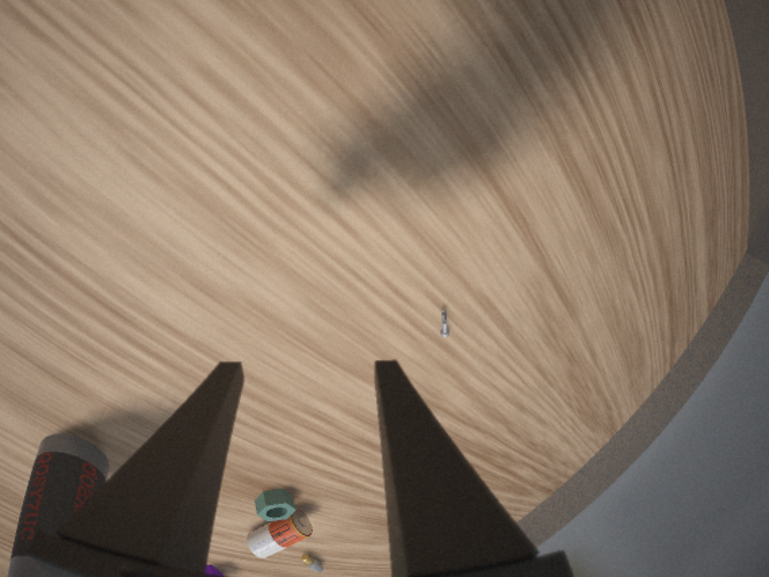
Query: Please give the horizontal and the vertical move that line up the jaws with the bottle at pixel (54,496).
Result: left: 14.4 cm, down: 10.8 cm
Query: How far is the plug at pixel (312,562) from me, looking through this camera?
Result: 31.4 cm
Query: Is the separation between the bolt at pixel (444,329) and the tool tip below 30 cm? True or false?
Result: true
Query: What is the two-direction offset between the gripper axis and the nut at pixel (275,500)?
Result: left: 3.6 cm, down: 18.8 cm
Query: Give the distance from the end effector fingertips to the battery at pixel (279,534).
Result: 24.0 cm
Query: With a tolerance of 5 cm, is the gripper pointed at point (266,16)? True or false?
Result: false
Query: Relative to where the hand is now, is the plug at pixel (312,562) left or right?
Result: left
